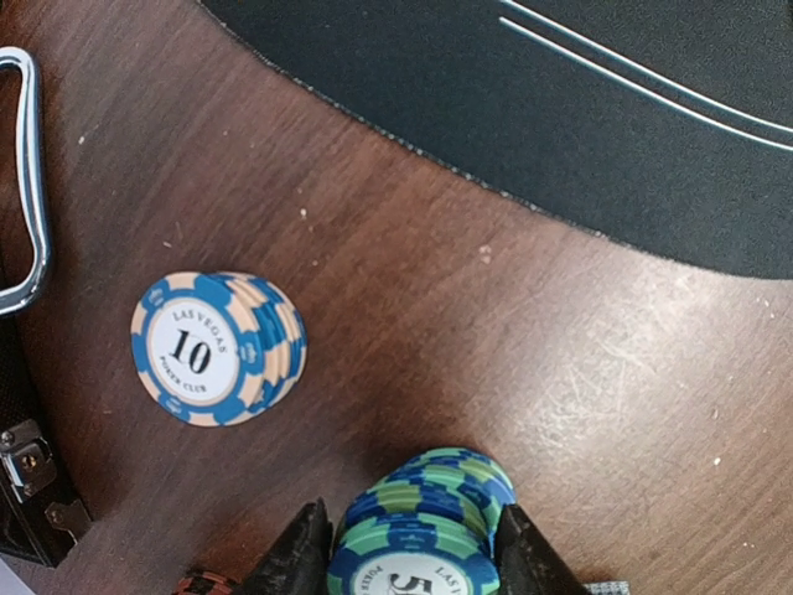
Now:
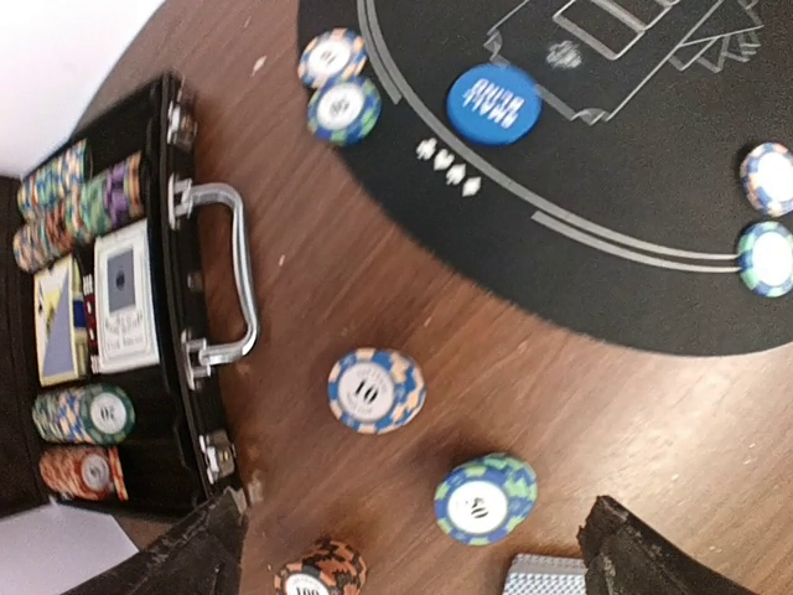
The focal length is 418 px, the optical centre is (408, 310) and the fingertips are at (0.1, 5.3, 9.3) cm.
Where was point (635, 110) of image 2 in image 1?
out of view
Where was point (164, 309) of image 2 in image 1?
out of view
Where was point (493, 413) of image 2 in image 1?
[436, 377]
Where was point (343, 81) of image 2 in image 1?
out of view
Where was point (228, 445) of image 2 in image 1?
[38, 443]
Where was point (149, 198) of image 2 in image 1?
out of view
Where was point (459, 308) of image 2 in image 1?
[361, 183]
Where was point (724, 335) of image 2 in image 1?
[789, 250]
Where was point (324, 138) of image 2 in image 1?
out of view
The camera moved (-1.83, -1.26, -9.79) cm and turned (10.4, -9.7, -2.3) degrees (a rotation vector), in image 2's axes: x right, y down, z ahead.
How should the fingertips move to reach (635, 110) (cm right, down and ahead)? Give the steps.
In image 1: out of view, so can't triangulate
Estimated depth ≈ 18.7 cm
Right of the camera ≈ 12.4 cm
Down from the camera ≈ -10.8 cm
From the fingertips = (right, down, depth) - fingertips = (12.4, -10.8, 18.7) - (0.1, 5.3, 9.3) = (12.3, -16.1, 9.4) cm
If I closed now, would that point be between the fingertips? no
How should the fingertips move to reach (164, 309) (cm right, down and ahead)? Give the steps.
In image 1: out of view, so can't triangulate
Estimated depth ≈ 20.9 cm
Right of the camera ≈ -13.8 cm
Down from the camera ≈ 0.0 cm
From the fingertips = (right, down, depth) - fingertips = (-13.8, 0.0, 20.9) - (0.1, 5.3, 9.3) = (-13.9, -5.3, 11.6) cm
If I closed now, would that point be between the fingertips? no
